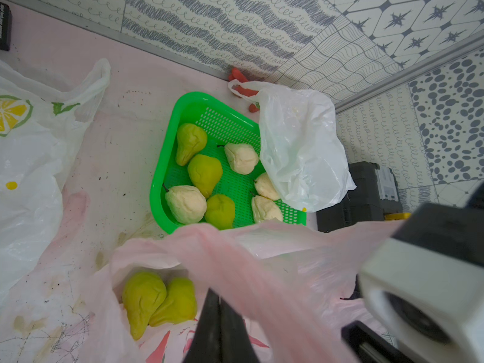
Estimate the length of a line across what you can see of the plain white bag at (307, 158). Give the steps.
Physical span ~ 30.7 cm
Opposite edges: (275, 84), (329, 206)
Apparent span = sqrt((329 - 275)**2 + (206 - 84)**2) = 133 px
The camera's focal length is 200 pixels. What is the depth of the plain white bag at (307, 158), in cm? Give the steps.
Depth = focal length * physical span / apparent span = 200 * 30.7 / 133 = 46.2 cm
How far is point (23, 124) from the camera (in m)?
0.27
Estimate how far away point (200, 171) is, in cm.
40.7
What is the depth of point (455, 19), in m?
0.49
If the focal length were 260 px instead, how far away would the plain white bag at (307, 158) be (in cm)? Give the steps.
Depth = focal length * physical span / apparent span = 260 * 30.7 / 133 = 60.0 cm
